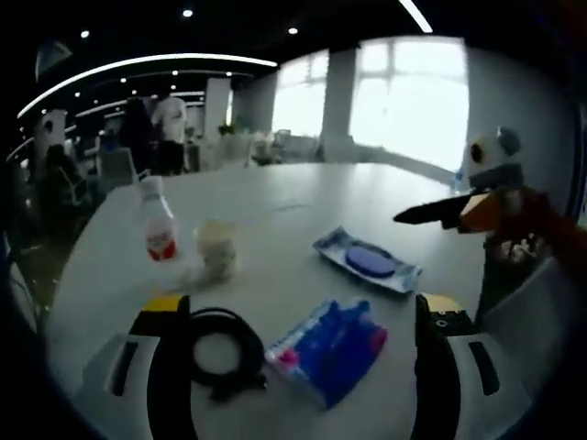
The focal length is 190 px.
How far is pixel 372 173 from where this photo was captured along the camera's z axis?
51.77 inches

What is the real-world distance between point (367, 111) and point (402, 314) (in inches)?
108.19

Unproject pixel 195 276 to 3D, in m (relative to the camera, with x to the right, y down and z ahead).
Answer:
(-0.179, 0.103, 0.284)

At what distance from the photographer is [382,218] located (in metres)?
0.583

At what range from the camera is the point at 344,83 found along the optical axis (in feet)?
8.137

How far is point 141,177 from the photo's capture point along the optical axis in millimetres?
1595

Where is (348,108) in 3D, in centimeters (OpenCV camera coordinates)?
(71.6, -160.9, 255.1)

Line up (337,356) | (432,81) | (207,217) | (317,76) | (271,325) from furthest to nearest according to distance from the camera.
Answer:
(317,76) > (432,81) > (207,217) > (271,325) > (337,356)

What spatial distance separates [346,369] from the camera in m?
0.159

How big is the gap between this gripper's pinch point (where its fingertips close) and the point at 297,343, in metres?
0.129

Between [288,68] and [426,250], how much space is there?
453.2 centimetres

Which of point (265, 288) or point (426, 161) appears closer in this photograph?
point (265, 288)

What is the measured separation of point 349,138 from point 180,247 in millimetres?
1772

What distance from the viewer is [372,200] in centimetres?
74.1

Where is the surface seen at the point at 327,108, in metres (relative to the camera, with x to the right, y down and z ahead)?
(0.437, -1.764, 2.846)

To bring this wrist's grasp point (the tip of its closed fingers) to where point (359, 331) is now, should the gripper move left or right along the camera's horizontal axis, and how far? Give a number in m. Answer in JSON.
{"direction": "right", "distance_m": 0.074}

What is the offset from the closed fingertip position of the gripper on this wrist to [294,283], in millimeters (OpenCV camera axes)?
(-8, 61, 180)

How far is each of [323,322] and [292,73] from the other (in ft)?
14.678

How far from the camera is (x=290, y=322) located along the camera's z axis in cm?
23.4

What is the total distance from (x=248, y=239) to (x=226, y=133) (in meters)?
3.376

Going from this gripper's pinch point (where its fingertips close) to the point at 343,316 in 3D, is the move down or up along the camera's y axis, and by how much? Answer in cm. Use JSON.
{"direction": "down", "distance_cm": 8.0}

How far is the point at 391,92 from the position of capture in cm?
197.4

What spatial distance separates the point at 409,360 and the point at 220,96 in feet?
19.801

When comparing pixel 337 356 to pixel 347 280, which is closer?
pixel 337 356

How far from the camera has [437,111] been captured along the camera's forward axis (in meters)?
1.589

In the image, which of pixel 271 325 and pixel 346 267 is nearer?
pixel 271 325

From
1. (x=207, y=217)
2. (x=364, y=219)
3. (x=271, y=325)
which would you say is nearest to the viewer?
(x=271, y=325)
